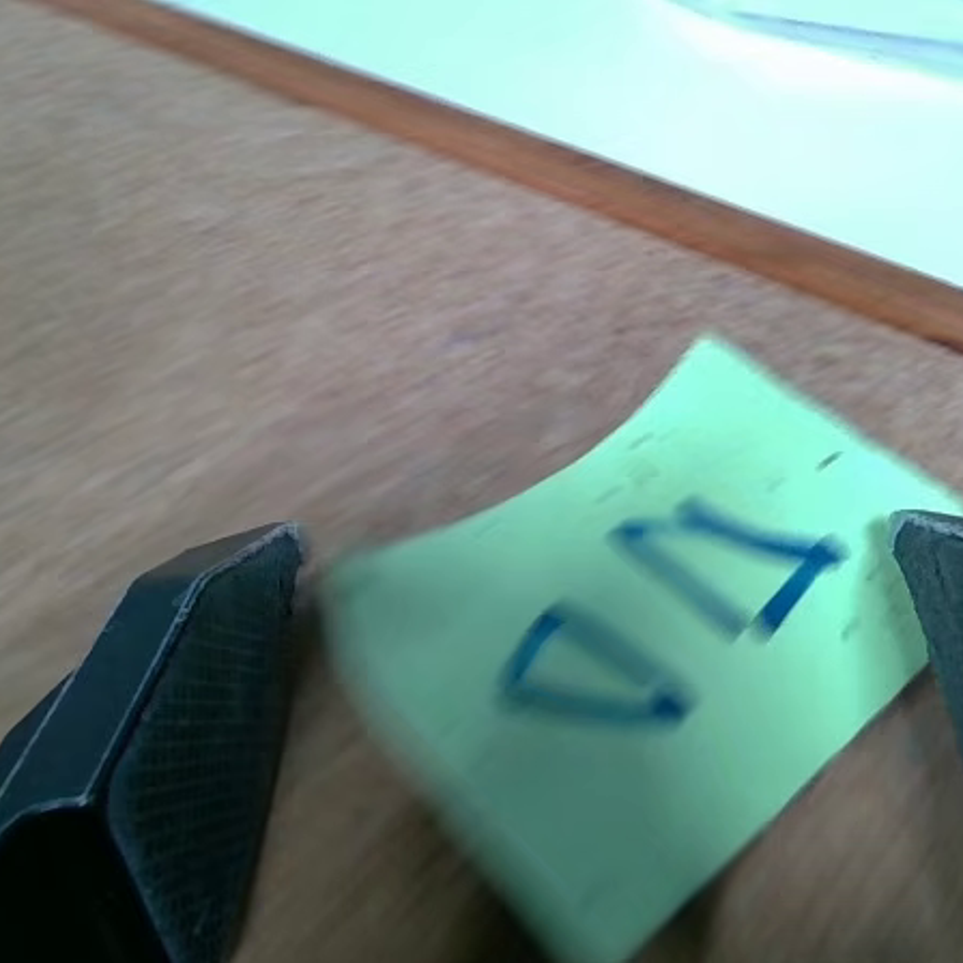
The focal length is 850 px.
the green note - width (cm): 5.0
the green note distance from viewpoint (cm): 10.0
